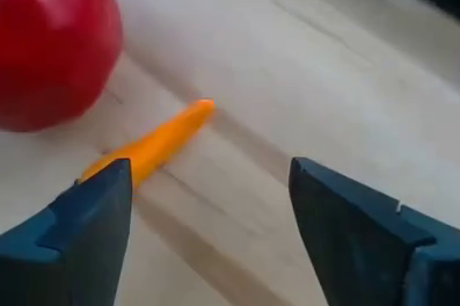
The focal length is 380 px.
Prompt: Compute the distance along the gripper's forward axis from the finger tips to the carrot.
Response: Looks like 27 millimetres.

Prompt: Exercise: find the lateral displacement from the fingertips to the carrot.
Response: 22 millimetres to the left, more or less.

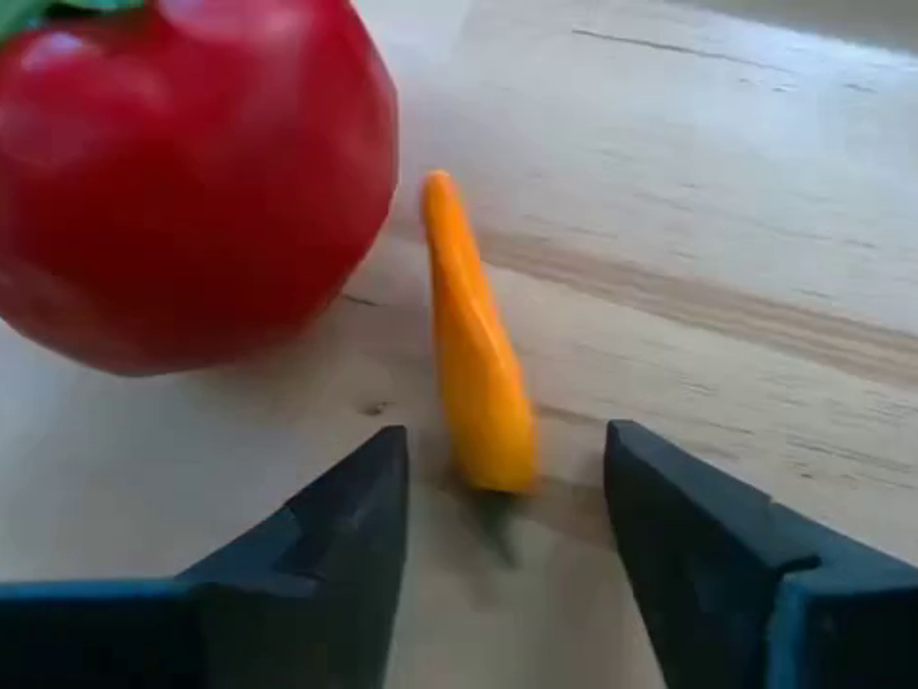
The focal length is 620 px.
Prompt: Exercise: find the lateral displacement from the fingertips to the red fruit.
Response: 47 millimetres to the left, more or less.

